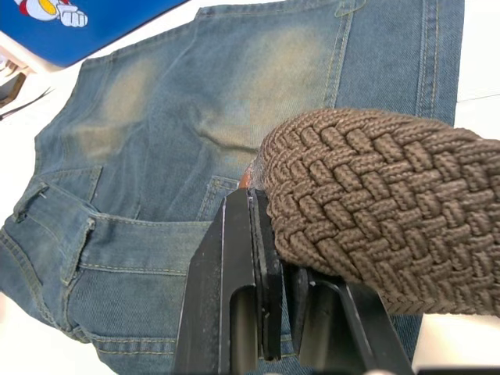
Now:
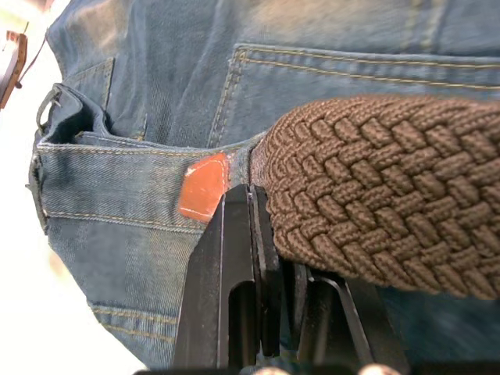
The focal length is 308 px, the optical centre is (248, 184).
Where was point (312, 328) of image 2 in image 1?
on the gripper
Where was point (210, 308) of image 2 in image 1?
on the gripper
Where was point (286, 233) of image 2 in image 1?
moved
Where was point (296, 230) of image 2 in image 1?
moved
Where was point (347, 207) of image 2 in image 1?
moved
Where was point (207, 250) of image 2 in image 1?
on the gripper
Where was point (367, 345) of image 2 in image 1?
on the gripper
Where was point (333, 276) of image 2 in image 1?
on the gripper
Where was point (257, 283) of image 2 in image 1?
on the gripper
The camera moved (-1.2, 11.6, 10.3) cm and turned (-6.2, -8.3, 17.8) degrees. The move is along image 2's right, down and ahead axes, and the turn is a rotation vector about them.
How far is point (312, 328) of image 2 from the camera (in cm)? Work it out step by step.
In image 1: it moves with the camera, so can't triangulate
Depth ≈ 6.2 cm
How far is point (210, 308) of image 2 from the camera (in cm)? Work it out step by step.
In image 1: it moves with the camera, so can't triangulate
Depth ≈ 5.6 cm
